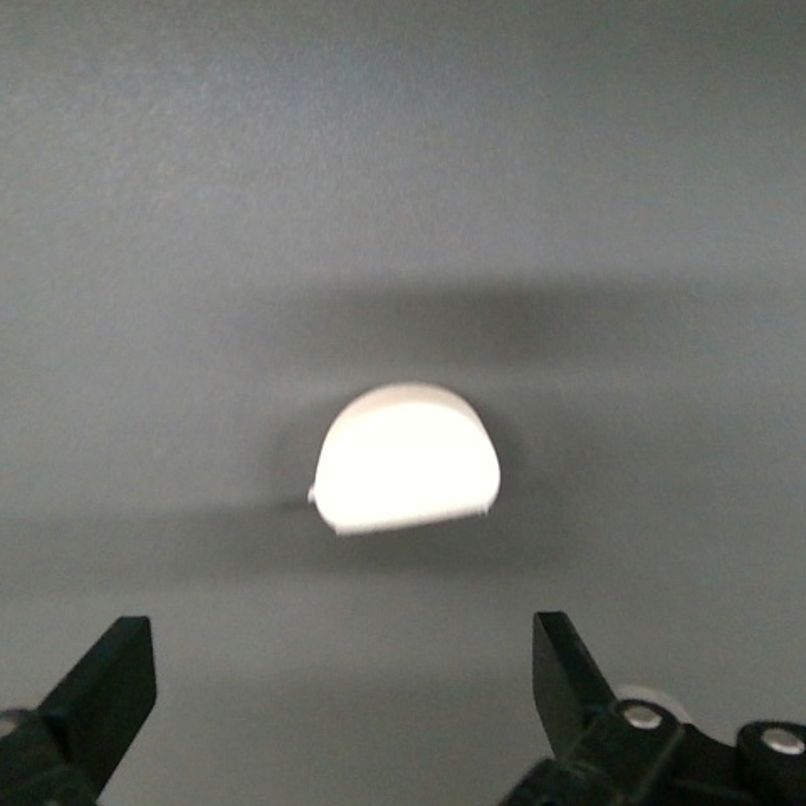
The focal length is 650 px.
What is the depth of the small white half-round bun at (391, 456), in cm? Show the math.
Actual size ≈ 6.2 cm
Edges: (318, 469), (489, 440)
Size in pixels = √((489 − 318)² + (469 − 440)²) = 173 px
Depth = focal length × actual size / size in pixels = 650 × 6.2 / 173 = 23.3 cm
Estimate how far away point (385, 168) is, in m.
0.224
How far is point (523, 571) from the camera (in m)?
0.269
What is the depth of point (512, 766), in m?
0.296
